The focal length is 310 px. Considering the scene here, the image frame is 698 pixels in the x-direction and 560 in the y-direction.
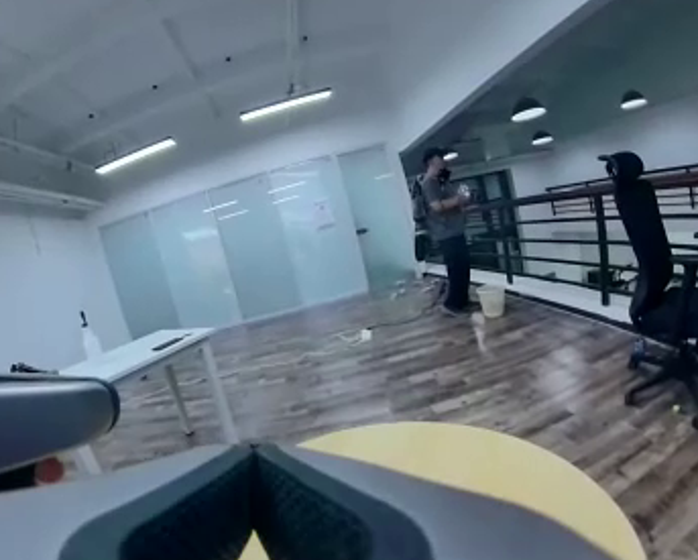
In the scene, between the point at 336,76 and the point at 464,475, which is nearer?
the point at 464,475

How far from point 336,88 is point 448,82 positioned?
2.274m

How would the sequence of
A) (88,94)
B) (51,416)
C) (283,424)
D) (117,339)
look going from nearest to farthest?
(51,416) → (283,424) → (88,94) → (117,339)

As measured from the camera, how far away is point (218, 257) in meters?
4.780

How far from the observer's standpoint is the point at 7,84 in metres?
1.664

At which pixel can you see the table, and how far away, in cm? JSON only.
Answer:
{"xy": [485, 471], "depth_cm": 42.1}

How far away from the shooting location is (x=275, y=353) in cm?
324.1

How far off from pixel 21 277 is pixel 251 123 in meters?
4.315

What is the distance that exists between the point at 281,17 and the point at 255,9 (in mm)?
397

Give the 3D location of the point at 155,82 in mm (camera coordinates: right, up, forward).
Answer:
(-2399, 2749, 3181)

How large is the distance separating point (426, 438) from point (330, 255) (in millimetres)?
4762

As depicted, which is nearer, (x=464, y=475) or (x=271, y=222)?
(x=464, y=475)

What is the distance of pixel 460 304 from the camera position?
3.411 m

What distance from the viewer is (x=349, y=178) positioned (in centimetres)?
517.5

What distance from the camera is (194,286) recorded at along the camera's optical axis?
471.8 centimetres

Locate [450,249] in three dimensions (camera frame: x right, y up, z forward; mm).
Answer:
(1063, 315, 3316)

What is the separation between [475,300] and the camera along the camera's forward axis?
357.0cm

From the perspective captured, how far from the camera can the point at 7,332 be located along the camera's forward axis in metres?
2.166
